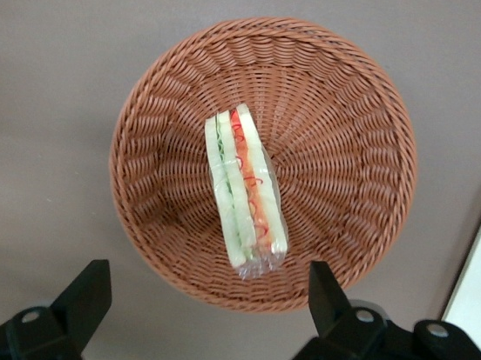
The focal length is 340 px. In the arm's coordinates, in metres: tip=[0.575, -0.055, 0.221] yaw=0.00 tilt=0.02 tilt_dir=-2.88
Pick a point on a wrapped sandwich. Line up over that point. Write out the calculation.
Wrapped sandwich: pixel (244, 196)
Spot straight below the gripper: (224, 194)
Error right in the picture: about 0.016 m
Error up in the picture: about 0.000 m
Picture right, in the arm's axes = (cos(yaw), sin(yaw)) = (cos(0.00), sin(0.00)) = (1.000, 0.000)
Picture up, in the arm's axes = (-sin(yaw), cos(yaw)) = (0.000, 1.000)
Move = error right * picture right + error up * picture up = 0.016 * (1.000, 0.000) + 0.000 * (0.000, 1.000) = (0.016, 0.000) m
Target = tip + move = (0.575, -0.055) + (0.016, 0.000) = (0.591, -0.055) m
Length of the move = sqrt(0.016^2 + 0.000^2) = 0.016 m
Lined up already (within 0.02 m)? 0.016 < 0.02, so yes
